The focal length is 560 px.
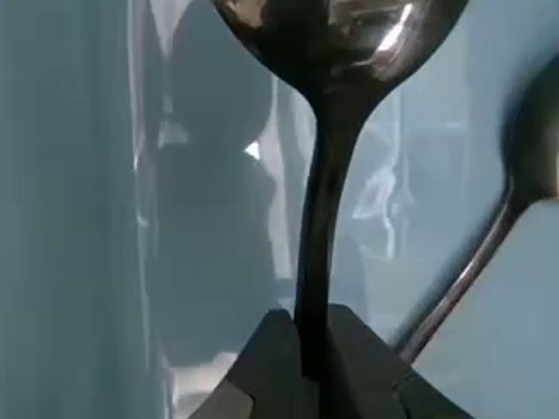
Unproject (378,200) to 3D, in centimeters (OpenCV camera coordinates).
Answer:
(2.8, -0.2, 16.3)

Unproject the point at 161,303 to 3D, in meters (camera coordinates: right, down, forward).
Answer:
(-0.033, 0.026, 0.152)

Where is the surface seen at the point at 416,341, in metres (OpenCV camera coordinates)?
(0.040, 0.039, 0.165)

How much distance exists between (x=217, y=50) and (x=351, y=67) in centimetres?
7.5

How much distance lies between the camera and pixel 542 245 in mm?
173

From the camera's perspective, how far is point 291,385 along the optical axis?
0.072 meters

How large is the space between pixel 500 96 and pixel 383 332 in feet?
0.251

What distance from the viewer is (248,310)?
15.5 cm

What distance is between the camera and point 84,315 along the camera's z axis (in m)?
0.136

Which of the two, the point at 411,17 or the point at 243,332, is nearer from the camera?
the point at 411,17

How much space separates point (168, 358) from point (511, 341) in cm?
10.4

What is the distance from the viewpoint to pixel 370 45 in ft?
0.275

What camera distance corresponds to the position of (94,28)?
5.56 inches

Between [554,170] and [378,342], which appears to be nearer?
[378,342]

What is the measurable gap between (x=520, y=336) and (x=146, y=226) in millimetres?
117

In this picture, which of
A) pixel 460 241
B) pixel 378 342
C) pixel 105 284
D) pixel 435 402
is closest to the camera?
pixel 435 402

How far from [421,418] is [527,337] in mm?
124

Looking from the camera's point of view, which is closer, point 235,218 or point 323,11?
point 323,11

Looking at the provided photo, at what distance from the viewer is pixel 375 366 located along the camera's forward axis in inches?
3.11

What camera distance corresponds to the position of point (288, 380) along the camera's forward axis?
0.073 m

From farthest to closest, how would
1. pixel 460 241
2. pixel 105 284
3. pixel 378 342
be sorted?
pixel 460 241, pixel 105 284, pixel 378 342

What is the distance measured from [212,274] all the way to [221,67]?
0.186 feet

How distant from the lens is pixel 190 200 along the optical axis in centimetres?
15.2
